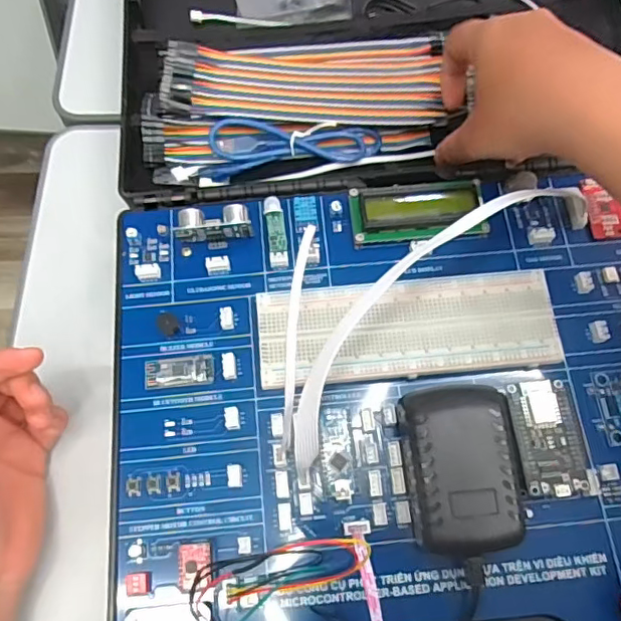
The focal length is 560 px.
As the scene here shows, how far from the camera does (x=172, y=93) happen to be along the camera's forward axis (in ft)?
1.240

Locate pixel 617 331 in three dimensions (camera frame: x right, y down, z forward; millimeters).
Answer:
(174, 12, 317)

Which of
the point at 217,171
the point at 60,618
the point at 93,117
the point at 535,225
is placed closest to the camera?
the point at 60,618

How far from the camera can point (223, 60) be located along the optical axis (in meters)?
0.399

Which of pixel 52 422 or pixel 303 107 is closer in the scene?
pixel 52 422

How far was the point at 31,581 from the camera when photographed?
0.998ft

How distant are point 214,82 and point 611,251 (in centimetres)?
27.9

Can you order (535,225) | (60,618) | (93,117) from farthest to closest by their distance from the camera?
1. (93,117)
2. (535,225)
3. (60,618)

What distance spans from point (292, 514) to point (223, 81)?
0.946ft

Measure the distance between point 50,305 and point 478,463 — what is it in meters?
0.283

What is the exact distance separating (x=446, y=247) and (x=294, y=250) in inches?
3.59

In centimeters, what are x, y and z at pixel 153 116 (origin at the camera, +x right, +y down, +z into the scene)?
(-10.5, -12.9, 37.9)

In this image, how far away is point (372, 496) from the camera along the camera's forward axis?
0.284 meters

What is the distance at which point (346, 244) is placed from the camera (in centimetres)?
34.1

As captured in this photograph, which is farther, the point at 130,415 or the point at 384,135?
the point at 384,135

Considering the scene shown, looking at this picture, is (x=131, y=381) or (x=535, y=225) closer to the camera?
(x=131, y=381)

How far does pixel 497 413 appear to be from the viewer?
0.877 ft

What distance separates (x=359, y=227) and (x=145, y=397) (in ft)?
0.517

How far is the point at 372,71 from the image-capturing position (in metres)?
0.403

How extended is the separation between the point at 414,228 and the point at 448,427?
0.127m

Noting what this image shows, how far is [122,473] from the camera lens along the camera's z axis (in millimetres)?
292

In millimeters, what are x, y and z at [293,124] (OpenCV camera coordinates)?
(-11, -125, 383)

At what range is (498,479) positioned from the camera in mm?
256
